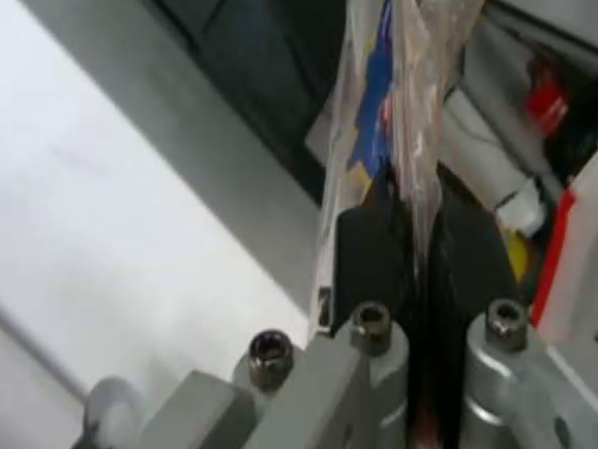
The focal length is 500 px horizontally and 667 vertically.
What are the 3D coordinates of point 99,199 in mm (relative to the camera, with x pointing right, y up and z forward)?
(-357, 36, 958)

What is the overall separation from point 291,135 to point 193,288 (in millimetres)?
293

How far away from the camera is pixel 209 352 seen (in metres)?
1.03

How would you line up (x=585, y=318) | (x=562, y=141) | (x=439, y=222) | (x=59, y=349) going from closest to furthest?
1. (x=439, y=222)
2. (x=585, y=318)
3. (x=59, y=349)
4. (x=562, y=141)

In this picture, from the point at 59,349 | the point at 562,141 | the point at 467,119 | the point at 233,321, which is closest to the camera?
the point at 233,321

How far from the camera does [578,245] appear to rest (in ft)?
0.91

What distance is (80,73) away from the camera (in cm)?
86.2

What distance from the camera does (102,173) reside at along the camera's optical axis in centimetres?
93.1

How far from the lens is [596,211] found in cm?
28.1

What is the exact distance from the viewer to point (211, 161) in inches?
37.17

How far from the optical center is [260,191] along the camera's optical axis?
988 mm

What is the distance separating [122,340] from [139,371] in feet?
0.21

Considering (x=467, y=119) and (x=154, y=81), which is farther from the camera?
(x=467, y=119)

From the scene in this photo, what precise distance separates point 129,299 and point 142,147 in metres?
0.27

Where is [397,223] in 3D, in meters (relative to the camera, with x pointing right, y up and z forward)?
(0.023, 0.000, 0.113)

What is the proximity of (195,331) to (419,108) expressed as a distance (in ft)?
3.09

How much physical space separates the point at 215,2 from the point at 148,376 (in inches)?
23.73

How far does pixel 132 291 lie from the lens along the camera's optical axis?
3.371 feet

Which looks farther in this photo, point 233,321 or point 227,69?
point 233,321

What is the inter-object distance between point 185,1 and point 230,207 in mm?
273

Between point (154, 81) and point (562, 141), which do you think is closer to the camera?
point (154, 81)

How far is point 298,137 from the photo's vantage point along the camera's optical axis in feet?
2.86

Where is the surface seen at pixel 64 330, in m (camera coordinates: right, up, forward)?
(-0.490, -0.166, 1.133)
